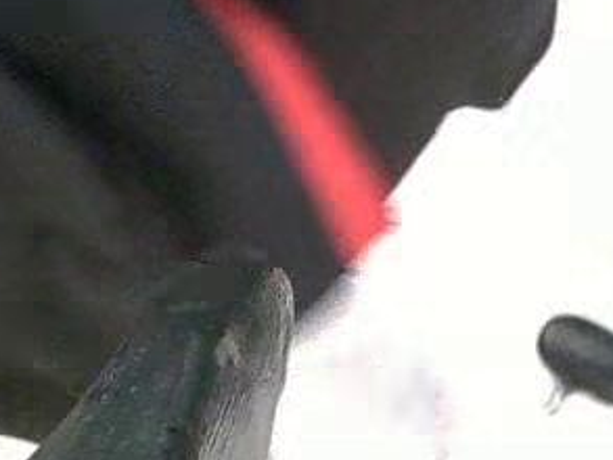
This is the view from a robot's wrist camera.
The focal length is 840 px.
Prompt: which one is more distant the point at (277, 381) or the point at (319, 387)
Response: the point at (319, 387)

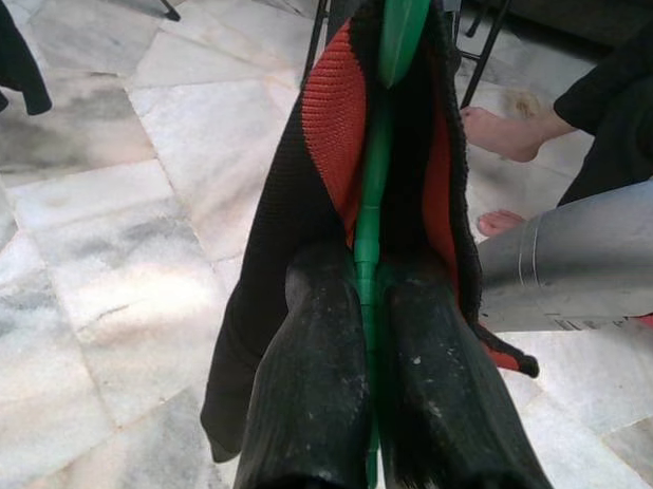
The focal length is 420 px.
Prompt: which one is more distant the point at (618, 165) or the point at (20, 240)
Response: the point at (20, 240)

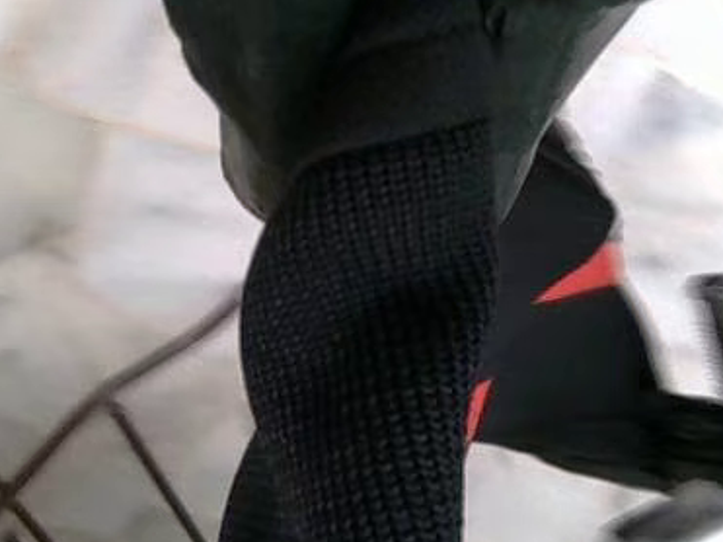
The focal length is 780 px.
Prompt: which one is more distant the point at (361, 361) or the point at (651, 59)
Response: the point at (651, 59)

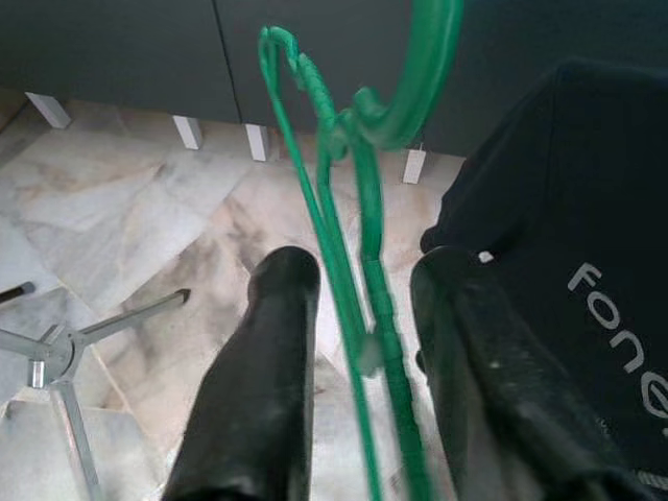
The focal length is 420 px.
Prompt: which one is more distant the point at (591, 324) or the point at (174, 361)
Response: the point at (174, 361)

